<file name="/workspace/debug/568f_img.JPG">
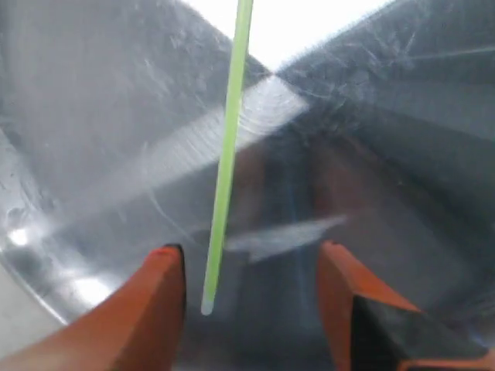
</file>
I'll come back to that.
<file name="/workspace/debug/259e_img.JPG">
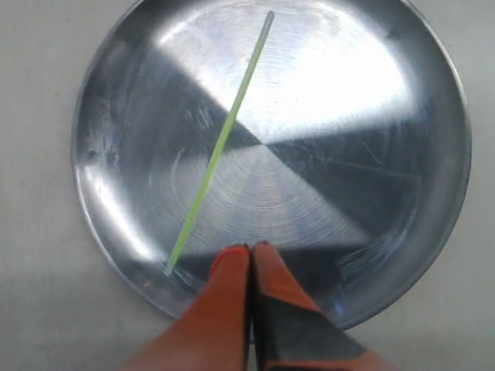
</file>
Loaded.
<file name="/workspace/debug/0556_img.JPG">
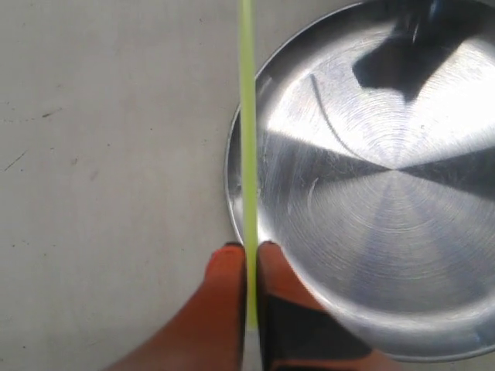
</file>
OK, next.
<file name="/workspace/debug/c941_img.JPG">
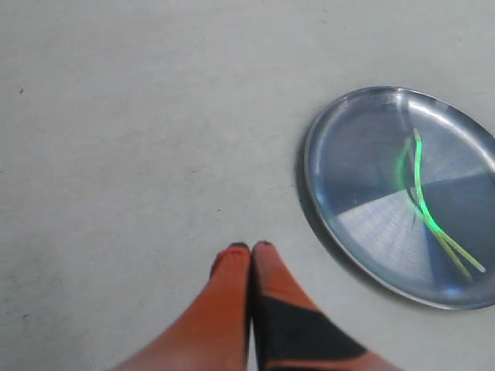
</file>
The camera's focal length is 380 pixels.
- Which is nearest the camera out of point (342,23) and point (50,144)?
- Point (50,144), by the look of it.
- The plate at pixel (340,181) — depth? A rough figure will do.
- Approximately 41 centimeters.
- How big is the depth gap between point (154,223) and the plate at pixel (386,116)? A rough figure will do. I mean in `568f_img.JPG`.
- Looks like 2 centimeters.
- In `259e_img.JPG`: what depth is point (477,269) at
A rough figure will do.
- Roughly 26 centimeters from the viewpoint.
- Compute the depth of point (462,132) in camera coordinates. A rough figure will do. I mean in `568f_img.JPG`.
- The depth is 13 centimeters.
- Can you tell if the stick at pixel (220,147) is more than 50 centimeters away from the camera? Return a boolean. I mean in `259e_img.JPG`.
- false
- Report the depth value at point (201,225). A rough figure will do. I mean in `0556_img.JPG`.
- Approximately 33 centimeters.
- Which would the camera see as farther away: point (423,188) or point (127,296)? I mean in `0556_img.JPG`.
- Point (127,296) is further.
